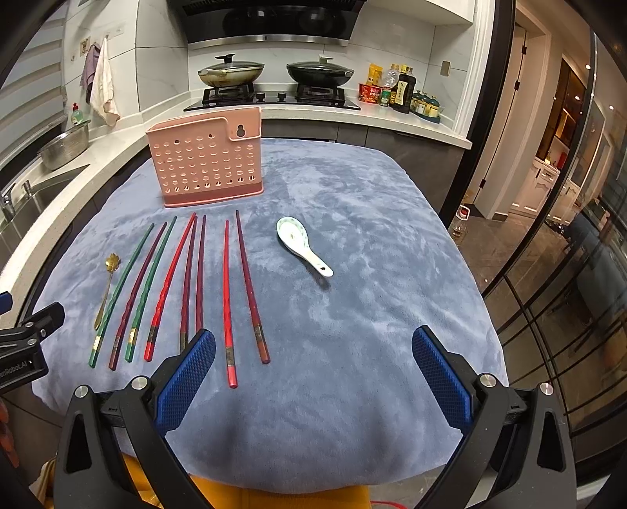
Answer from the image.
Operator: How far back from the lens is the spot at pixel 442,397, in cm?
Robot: I'd say 7 cm.
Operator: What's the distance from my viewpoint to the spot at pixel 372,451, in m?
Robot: It's 0.15 m away.
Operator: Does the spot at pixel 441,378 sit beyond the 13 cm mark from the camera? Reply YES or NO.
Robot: NO
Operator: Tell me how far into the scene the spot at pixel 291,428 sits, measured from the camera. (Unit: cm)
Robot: Depth: 17 cm.
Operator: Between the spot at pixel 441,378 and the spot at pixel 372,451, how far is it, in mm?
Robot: Around 135 mm.
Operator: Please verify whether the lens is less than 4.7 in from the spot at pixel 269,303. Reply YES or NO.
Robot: NO
